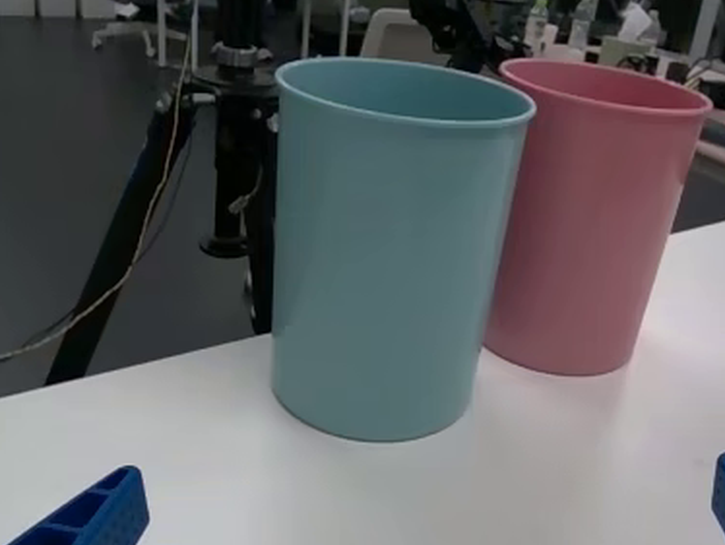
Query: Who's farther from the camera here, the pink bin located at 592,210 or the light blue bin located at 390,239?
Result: pink bin
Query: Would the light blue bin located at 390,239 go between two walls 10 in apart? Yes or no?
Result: yes
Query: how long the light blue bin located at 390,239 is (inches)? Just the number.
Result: 10.6
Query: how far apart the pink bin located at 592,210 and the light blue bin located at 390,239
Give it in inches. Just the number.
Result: 7.1
